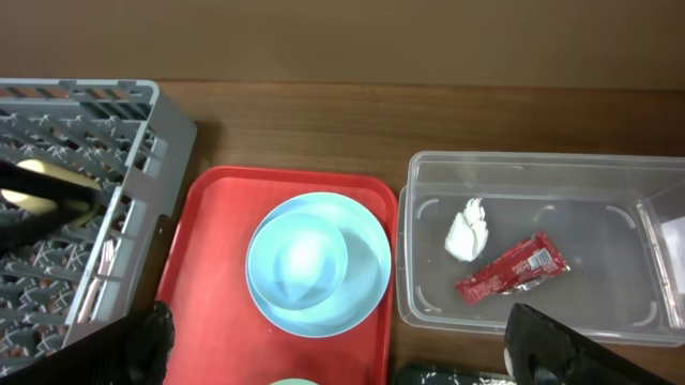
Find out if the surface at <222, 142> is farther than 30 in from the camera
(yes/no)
No
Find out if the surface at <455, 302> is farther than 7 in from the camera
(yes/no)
Yes
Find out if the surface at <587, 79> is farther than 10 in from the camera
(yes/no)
Yes
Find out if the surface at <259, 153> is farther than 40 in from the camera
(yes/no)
No
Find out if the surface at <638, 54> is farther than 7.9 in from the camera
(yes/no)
Yes
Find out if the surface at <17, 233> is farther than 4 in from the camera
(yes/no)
Yes
